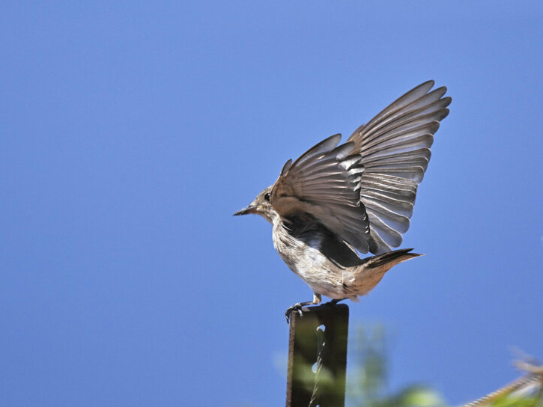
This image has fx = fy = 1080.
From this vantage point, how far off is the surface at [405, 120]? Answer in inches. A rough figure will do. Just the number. 31
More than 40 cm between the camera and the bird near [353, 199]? Yes.
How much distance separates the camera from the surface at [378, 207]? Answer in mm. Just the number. 789
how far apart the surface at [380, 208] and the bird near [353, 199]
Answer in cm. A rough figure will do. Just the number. 8
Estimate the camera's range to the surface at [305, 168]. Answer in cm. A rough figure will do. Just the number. 69
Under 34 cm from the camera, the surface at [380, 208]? No.
